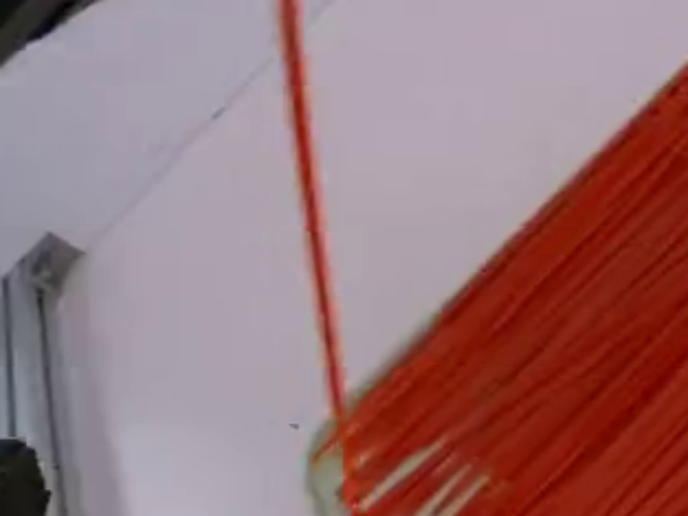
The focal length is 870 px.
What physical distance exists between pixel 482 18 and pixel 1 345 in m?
0.479

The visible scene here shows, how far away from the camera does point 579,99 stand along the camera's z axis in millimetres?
512

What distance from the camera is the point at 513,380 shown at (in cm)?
44.0

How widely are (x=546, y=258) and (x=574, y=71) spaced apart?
0.142 m

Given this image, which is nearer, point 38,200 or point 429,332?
point 429,332

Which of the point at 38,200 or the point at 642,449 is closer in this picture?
the point at 642,449

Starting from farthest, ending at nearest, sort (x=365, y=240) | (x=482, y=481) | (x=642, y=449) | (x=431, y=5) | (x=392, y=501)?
(x=431, y=5), (x=365, y=240), (x=392, y=501), (x=482, y=481), (x=642, y=449)

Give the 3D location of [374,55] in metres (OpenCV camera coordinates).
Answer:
(0.025, -0.164, 0.692)

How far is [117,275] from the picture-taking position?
2.540 ft

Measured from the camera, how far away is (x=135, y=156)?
80.9 cm

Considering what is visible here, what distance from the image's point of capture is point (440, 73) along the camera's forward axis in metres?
0.622

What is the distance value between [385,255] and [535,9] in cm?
20.7

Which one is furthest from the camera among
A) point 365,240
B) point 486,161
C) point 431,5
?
point 431,5

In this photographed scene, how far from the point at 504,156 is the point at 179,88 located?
0.368 meters

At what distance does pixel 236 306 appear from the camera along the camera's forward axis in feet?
2.089

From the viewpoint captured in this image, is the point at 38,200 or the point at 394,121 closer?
the point at 394,121

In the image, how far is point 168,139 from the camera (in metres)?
0.810

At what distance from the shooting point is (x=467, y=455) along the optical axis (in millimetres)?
439

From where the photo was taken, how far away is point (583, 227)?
453mm

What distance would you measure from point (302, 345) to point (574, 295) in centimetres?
19.7

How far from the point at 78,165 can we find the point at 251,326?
0.924 feet

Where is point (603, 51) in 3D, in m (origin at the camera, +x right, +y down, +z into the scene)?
(0.163, -0.130, 0.521)

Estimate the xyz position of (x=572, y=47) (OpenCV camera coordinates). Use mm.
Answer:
(149, -138, 542)
